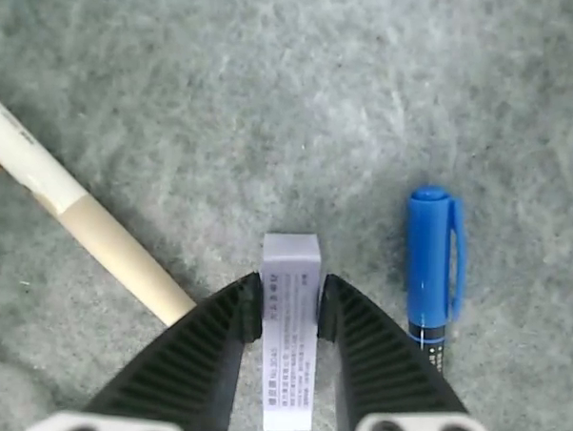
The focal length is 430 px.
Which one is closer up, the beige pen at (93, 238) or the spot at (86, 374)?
beige pen at (93, 238)
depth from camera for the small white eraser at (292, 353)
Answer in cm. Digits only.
12.5
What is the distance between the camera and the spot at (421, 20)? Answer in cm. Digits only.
11.4
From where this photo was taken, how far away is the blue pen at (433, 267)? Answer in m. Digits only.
0.122
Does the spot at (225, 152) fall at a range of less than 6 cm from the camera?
No.
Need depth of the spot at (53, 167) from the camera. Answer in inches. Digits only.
4.6
